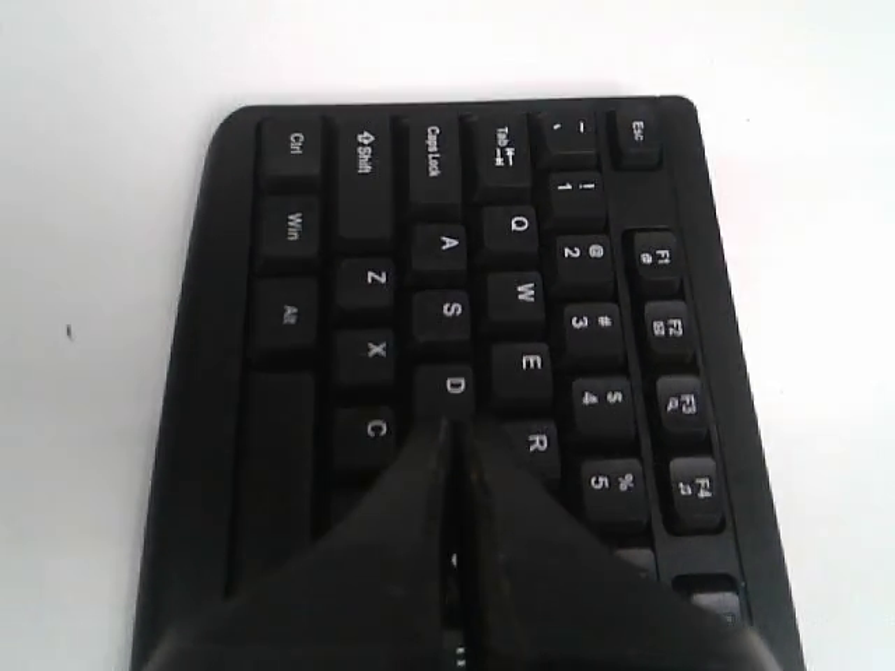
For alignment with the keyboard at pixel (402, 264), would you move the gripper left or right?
left
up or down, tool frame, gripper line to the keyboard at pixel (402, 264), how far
2.2 cm up in the tool frame.
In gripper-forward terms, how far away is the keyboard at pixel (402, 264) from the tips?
Close to 7.0 cm.
